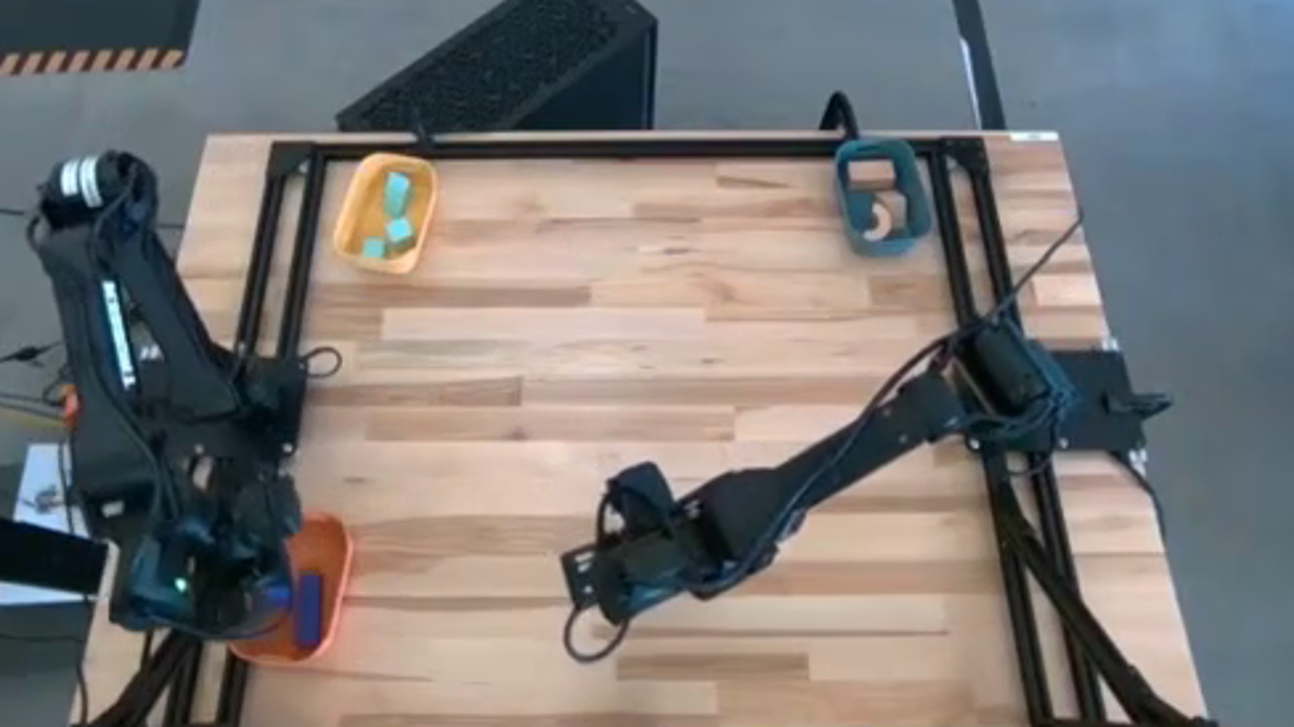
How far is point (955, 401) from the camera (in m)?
0.649
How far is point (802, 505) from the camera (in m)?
0.678
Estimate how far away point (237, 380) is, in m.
0.904
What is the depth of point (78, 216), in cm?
75.0
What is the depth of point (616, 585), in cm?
70.5
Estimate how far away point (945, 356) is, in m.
0.674
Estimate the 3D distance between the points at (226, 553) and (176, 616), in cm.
9.3
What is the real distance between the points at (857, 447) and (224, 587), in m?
0.607
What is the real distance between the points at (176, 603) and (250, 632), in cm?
10.5
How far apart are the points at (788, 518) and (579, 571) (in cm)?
22.1
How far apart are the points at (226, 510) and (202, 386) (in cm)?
14.5
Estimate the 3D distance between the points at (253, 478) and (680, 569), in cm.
45.6
